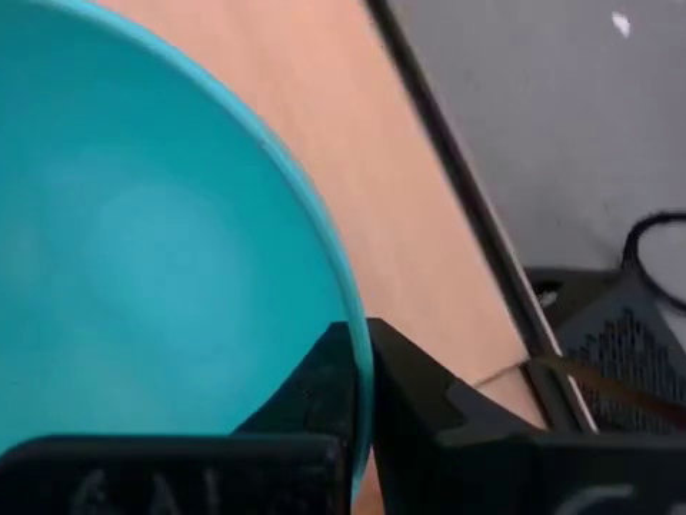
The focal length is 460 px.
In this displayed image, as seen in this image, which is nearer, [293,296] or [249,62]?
[293,296]

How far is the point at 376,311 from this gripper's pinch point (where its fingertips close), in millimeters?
154

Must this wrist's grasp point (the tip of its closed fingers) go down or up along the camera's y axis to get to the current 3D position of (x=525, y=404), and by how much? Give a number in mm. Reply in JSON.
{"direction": "down", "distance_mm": 80}

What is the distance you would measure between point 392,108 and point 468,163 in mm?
64

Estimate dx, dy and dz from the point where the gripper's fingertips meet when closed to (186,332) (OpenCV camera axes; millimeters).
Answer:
(-47, 3, 22)

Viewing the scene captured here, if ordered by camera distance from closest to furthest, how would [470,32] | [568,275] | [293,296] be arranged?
[293,296]
[568,275]
[470,32]

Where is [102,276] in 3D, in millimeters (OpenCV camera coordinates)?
(-71, 6, 130)

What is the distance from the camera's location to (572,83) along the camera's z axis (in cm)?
123.4

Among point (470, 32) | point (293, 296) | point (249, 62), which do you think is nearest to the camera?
point (293, 296)

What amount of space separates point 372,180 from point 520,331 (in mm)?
134

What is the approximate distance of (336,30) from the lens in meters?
0.257

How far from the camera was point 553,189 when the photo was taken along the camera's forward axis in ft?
4.032

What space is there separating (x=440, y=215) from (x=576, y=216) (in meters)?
1.116

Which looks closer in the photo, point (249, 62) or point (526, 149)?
point (249, 62)

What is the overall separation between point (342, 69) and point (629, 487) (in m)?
0.253

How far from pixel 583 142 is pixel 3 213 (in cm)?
135.6

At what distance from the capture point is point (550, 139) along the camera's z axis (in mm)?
1228

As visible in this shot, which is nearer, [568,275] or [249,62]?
[249,62]

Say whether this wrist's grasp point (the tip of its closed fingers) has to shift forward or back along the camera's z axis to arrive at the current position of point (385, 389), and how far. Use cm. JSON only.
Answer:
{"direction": "back", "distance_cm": 3.2}

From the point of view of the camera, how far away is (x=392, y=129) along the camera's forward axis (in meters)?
0.262

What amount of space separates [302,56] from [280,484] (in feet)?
0.836

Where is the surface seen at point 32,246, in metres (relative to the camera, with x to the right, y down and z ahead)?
(-0.089, -0.003, 0.125)

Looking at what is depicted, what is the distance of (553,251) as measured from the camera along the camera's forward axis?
4.036ft

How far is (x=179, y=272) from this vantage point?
0.420ft

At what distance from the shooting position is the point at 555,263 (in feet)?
4.044

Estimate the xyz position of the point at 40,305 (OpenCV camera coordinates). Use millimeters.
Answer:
(-89, 14, 129)

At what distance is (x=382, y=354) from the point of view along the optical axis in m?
0.086
